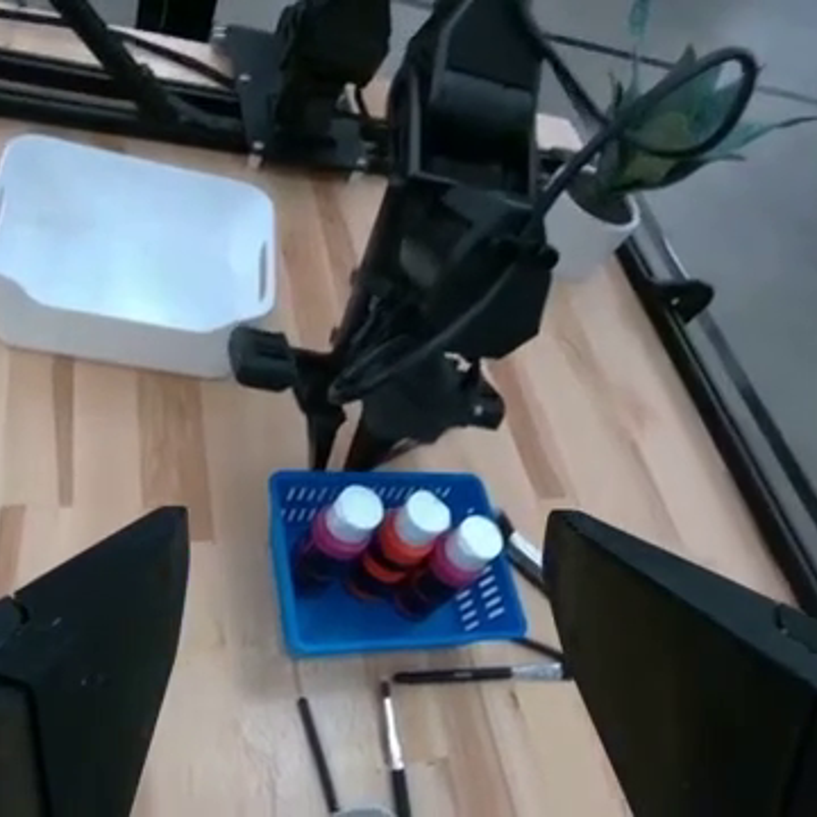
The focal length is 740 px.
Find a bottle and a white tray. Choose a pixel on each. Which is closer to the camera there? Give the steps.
Bottle: pixel (418, 520), depth ≈ 41.8 cm
White tray: pixel (121, 241), depth ≈ 57.5 cm
Comparison: 41.8 < 57.5
Answer: bottle
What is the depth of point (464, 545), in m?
0.422
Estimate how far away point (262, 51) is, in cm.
78.7
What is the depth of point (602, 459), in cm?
63.9
